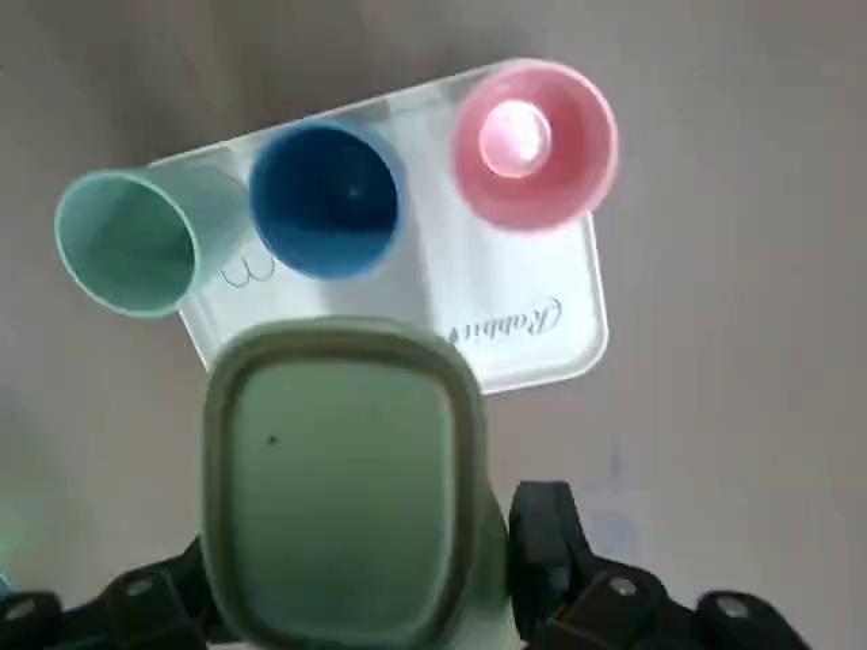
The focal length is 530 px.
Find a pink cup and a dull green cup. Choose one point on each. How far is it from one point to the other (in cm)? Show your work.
Pink cup: pixel (534, 141), depth: about 33.5 cm
Dull green cup: pixel (128, 243), depth: about 31.9 cm
Gap across the image: about 26.1 cm
Depth gap = 33.5 - 31.9 = 1.6 cm
Distance = sqrt(gap across the image^2 + depth gap^2) = sqrt(26.1^2 + 1.6^2) = 26.1 cm
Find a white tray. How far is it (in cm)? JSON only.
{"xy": [537, 332], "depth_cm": 39.0}
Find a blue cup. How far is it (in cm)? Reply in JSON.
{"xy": [324, 199], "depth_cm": 34.3}
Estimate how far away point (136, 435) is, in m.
0.455
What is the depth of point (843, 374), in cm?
38.9
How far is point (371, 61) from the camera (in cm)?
32.7
